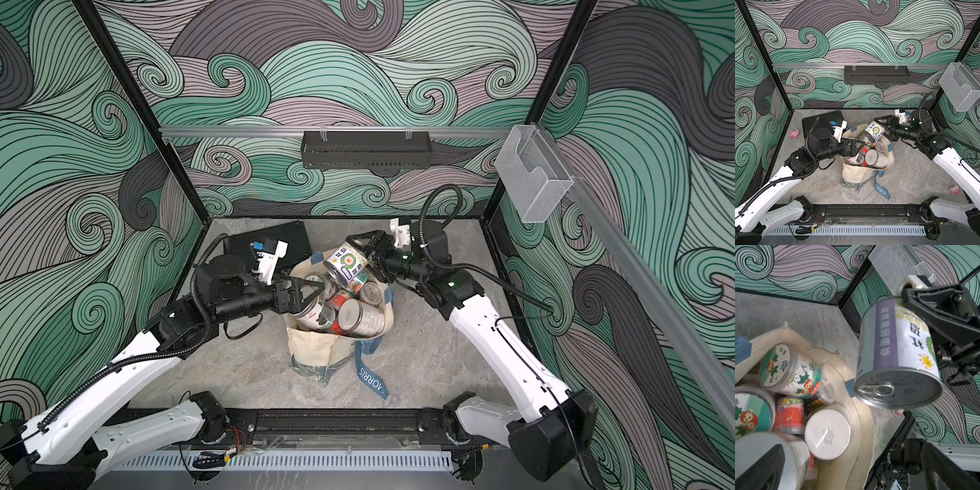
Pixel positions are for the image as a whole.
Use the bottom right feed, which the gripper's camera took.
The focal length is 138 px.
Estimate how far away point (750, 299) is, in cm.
49.0
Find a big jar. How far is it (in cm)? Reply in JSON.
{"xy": [898, 351], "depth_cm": 10.6}
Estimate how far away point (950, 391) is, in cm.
63.9
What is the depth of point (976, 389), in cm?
57.8
